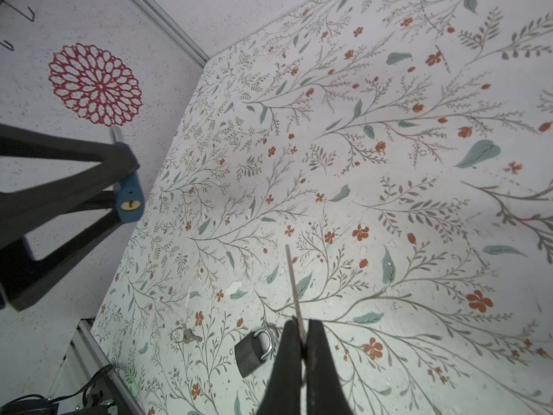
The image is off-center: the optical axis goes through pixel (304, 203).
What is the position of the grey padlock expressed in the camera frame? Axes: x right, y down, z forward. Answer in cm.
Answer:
(-5.6, 15.0, 24.4)
